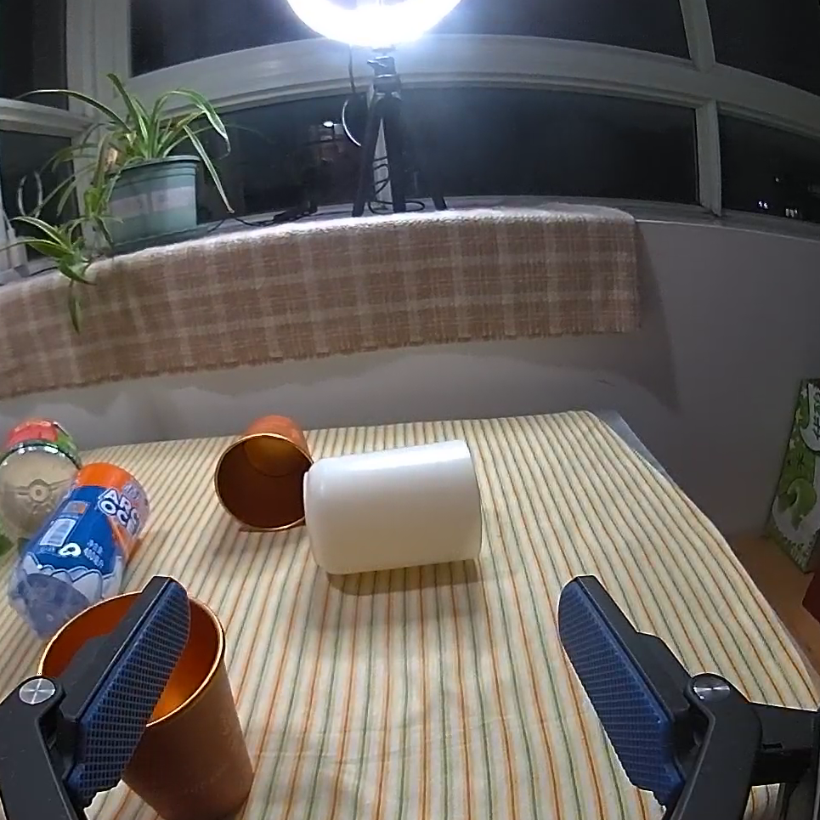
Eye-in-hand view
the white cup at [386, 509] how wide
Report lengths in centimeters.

The white cup at [386, 509]: about 6.6 cm.

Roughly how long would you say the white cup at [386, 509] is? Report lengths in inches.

It comes to about 3.7 in.

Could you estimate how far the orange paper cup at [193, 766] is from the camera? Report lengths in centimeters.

Roughly 14.5 cm from the viewpoint.

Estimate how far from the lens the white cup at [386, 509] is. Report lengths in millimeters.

278 mm, roughly.

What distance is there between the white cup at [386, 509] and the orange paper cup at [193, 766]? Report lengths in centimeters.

Just about 16.7 cm.

